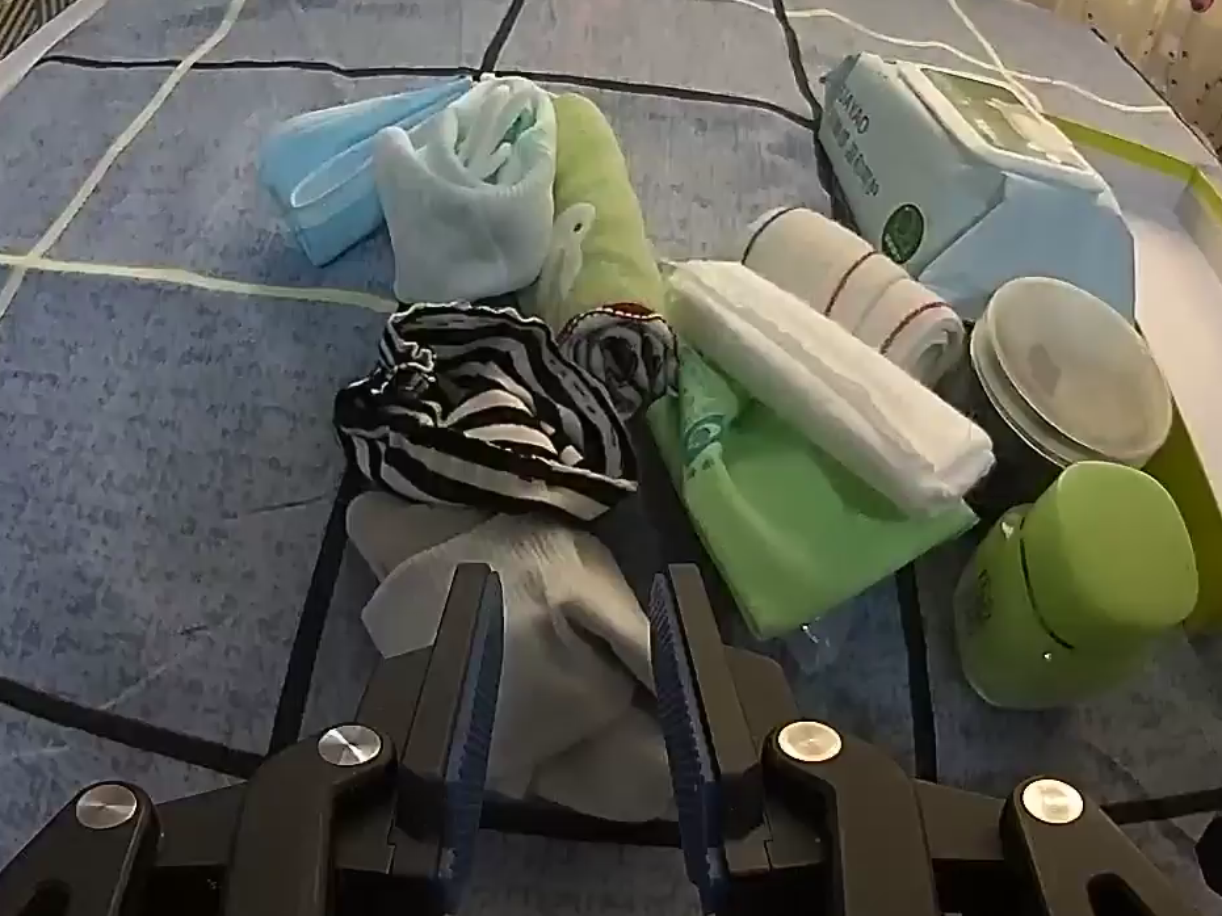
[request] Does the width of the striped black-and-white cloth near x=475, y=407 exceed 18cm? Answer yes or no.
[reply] no
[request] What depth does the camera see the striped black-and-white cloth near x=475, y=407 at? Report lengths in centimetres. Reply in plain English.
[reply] The striped black-and-white cloth near x=475, y=407 sits about 19.6cm away.
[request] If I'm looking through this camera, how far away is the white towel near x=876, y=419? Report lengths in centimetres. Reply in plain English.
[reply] I'd estimate 18.1cm.
